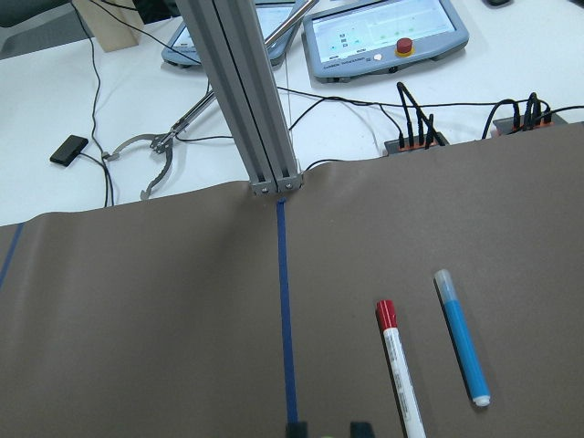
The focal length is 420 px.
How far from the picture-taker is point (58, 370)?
1.595 feet

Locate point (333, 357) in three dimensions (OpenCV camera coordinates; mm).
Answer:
(43, 144, 434)

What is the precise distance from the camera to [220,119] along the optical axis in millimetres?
846

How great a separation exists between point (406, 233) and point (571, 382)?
0.700 ft

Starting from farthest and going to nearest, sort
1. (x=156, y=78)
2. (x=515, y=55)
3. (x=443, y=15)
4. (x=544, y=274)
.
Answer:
(x=156, y=78), (x=443, y=15), (x=515, y=55), (x=544, y=274)

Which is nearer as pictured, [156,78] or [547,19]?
[547,19]

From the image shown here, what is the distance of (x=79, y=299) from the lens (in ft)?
1.76

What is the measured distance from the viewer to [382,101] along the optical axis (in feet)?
2.54

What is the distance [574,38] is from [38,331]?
989mm

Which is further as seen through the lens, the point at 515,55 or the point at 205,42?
the point at 515,55

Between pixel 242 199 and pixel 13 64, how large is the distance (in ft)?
3.23

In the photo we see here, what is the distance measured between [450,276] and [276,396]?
0.733 ft

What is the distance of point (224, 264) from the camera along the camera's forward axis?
524 mm

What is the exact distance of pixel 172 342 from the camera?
1.570ft

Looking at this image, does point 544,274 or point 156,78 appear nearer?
point 544,274

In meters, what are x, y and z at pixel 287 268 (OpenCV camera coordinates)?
(-0.005, 0.061, 0.503)

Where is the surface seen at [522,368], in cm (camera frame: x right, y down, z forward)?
(21.7, 14.2, 39.5)

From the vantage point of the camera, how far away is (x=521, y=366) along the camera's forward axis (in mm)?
396

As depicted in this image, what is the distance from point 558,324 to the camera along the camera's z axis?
0.41 metres

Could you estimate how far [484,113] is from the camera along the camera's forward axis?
71.3 cm

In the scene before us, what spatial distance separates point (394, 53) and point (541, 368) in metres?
0.61

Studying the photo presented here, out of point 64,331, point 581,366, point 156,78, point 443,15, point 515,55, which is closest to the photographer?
point 581,366

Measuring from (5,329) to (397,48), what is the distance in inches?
30.37
